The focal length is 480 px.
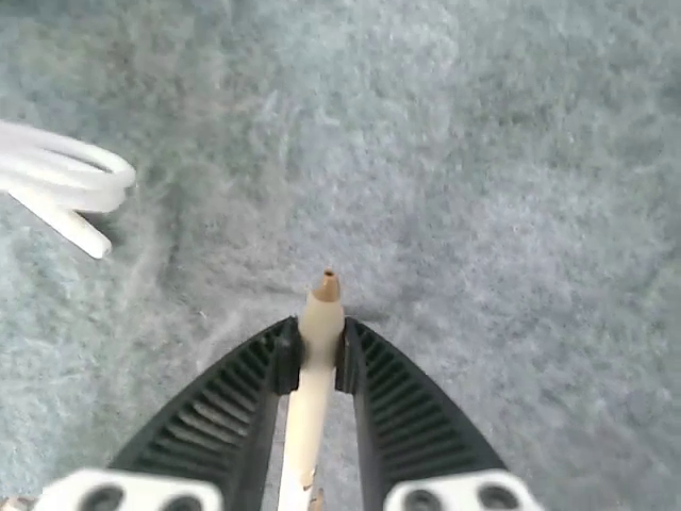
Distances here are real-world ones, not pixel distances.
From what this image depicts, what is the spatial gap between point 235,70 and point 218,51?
0.01 meters

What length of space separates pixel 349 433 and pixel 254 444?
165 millimetres

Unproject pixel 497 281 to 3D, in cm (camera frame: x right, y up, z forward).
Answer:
(6.8, -1.2, 22.2)

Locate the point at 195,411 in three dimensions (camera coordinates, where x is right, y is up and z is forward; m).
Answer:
(-0.030, -0.031, 0.095)

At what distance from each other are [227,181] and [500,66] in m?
0.13

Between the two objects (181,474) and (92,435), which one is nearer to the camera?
(181,474)

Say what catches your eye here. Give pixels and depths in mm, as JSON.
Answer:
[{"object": "cream pen", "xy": [319, 314], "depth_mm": 125}]

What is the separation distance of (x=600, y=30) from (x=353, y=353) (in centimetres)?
17.4

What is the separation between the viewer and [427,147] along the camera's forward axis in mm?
215

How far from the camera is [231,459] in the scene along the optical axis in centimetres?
8.4

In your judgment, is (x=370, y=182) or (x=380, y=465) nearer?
(x=380, y=465)

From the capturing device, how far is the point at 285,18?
21.2 cm

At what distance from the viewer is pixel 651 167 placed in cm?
20.4

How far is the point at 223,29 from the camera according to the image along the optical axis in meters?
0.22

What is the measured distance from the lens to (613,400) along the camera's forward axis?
8.85 inches

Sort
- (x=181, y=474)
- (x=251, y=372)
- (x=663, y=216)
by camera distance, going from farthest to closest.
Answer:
(x=663, y=216), (x=251, y=372), (x=181, y=474)

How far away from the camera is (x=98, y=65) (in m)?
0.23

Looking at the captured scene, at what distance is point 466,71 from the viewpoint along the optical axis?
0.21 metres
